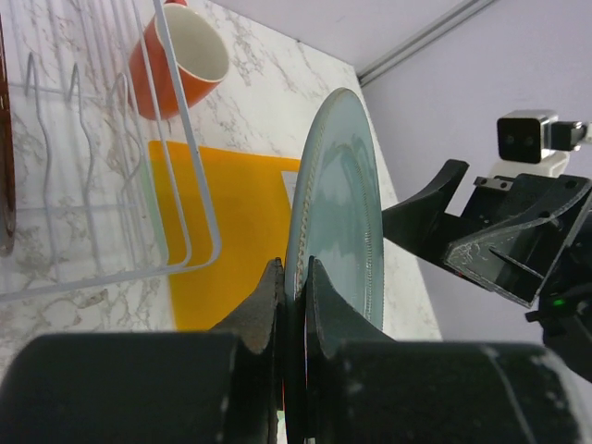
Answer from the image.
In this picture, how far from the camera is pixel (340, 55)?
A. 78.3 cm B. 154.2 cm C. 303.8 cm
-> A
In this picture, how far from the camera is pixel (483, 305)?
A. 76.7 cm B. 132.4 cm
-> A
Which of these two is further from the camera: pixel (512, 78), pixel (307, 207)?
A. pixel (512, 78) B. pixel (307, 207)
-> A
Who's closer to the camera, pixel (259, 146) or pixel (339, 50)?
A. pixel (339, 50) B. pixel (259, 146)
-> B
